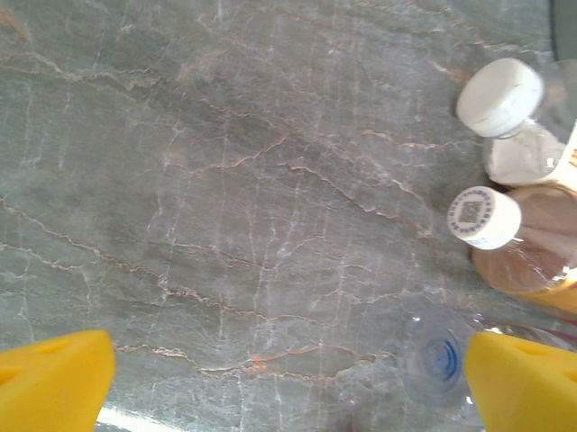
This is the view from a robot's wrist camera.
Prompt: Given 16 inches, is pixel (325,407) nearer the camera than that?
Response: yes

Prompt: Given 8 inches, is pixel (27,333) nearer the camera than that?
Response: yes

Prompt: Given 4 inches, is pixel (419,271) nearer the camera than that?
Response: no

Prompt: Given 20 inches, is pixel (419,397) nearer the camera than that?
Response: yes

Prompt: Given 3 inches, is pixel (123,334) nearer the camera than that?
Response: no

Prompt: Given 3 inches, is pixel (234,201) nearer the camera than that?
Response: no

